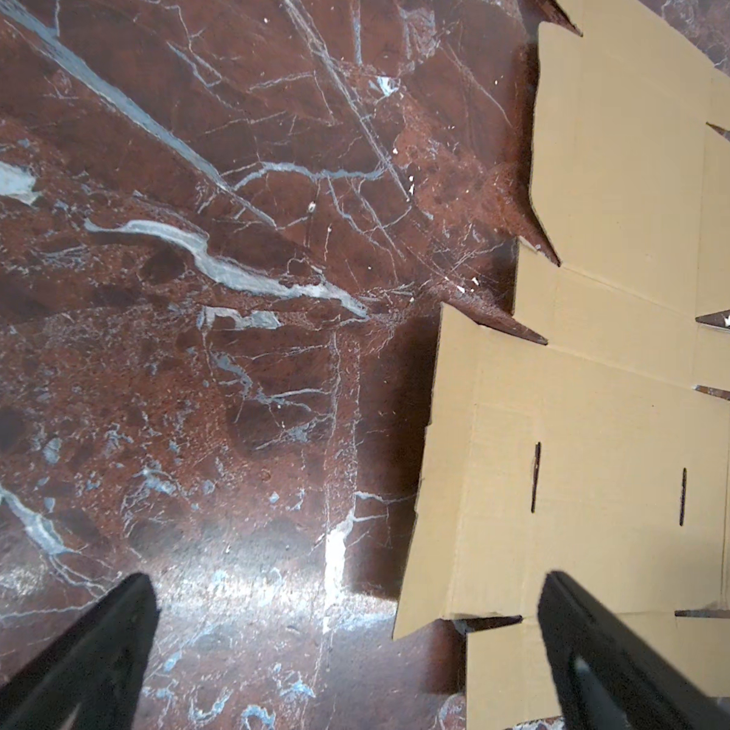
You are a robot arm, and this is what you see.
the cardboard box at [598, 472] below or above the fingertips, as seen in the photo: above
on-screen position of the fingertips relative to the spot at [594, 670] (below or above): above
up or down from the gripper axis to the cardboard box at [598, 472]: down
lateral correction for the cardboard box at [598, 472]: right
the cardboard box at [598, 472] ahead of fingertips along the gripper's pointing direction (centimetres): 14
